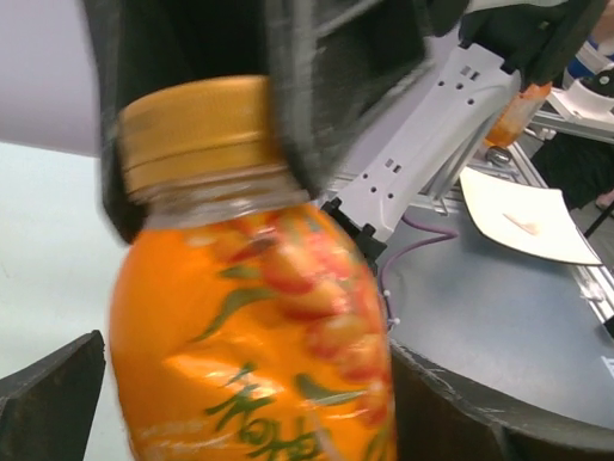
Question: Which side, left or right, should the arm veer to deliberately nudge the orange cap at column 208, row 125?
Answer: left

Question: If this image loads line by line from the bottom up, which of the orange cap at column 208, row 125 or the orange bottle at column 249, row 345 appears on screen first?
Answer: the orange bottle

